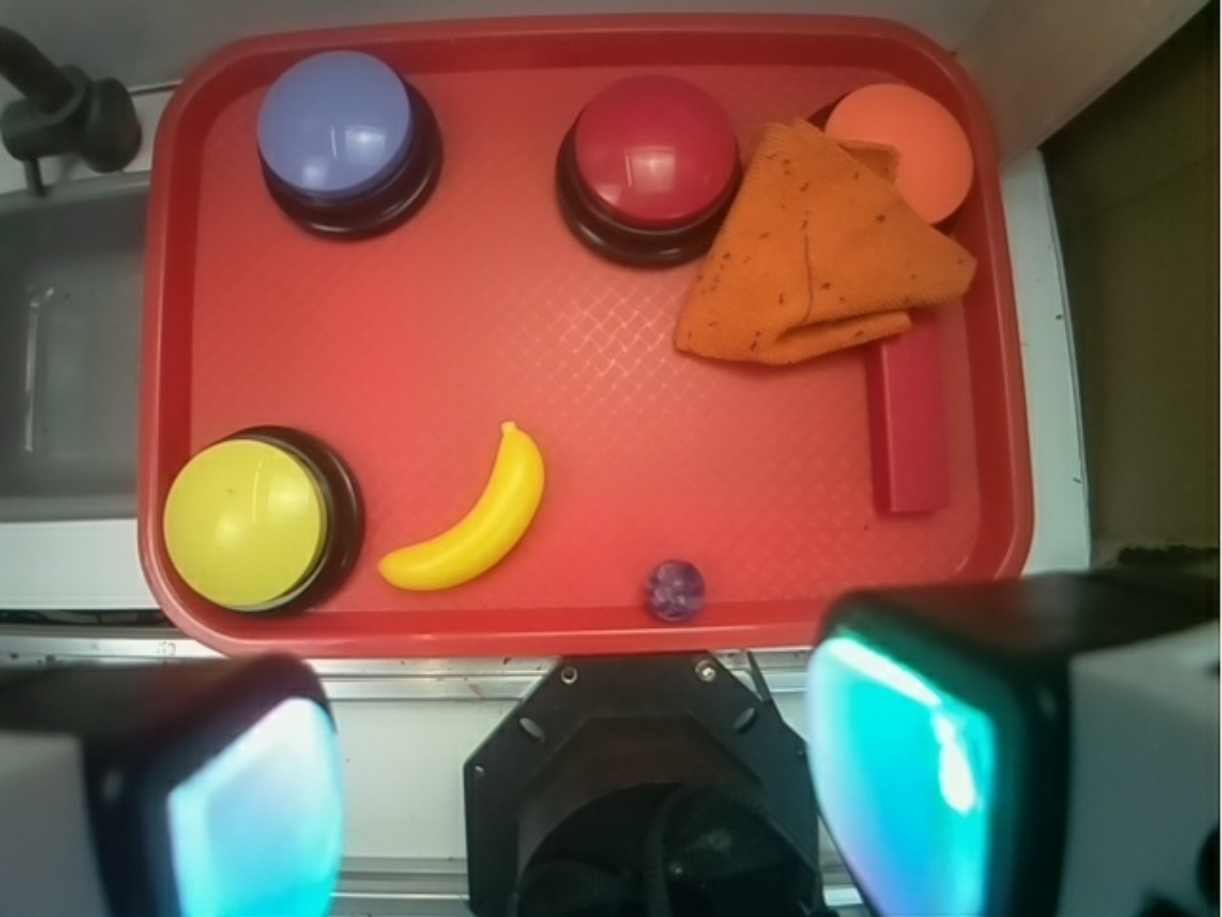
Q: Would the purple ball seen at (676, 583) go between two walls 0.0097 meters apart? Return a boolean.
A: false
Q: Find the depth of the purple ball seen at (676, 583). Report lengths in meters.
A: 0.269
